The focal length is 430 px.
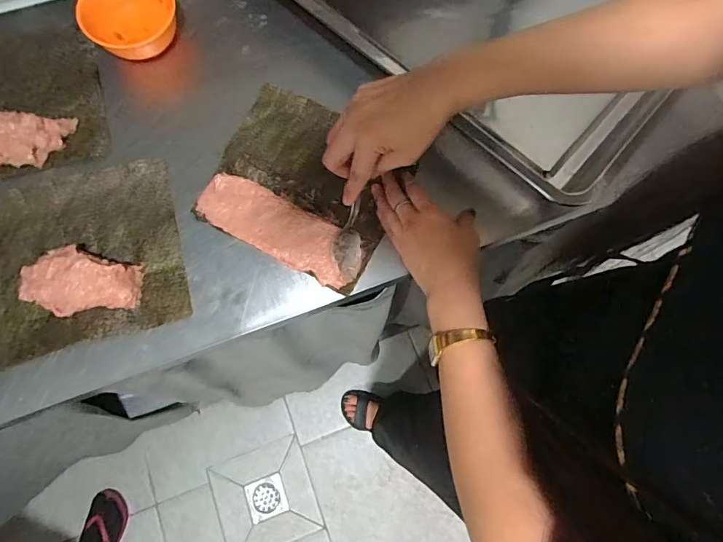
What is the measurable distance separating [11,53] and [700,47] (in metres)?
0.699

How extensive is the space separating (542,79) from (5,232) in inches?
21.60

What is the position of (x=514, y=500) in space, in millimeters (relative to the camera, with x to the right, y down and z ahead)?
(90, 136, 255)

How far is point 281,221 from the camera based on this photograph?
0.459 meters

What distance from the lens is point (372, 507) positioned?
1166 mm

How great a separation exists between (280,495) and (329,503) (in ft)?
0.448

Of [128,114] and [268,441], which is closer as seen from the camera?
[128,114]

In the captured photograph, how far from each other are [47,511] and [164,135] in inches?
43.68

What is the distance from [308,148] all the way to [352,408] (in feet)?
2.868

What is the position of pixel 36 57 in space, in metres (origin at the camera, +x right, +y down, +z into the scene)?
(-0.392, -0.259, 0.520)

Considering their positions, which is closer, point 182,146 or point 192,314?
point 192,314

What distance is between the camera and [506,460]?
0.273 m

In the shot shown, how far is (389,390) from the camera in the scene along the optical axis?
1.241m

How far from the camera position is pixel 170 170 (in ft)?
1.592

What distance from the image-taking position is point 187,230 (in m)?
0.465

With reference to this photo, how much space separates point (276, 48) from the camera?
0.533 meters

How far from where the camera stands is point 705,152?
0.537 m

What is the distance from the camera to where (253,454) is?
3.913ft

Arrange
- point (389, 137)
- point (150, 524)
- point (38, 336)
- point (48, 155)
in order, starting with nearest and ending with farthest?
point (389, 137)
point (38, 336)
point (48, 155)
point (150, 524)

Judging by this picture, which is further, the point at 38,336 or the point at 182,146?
the point at 182,146

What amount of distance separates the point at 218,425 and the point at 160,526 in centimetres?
28.5

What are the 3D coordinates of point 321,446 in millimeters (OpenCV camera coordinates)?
(-113, 492, 1204)

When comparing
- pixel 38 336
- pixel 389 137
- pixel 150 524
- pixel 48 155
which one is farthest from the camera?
pixel 150 524
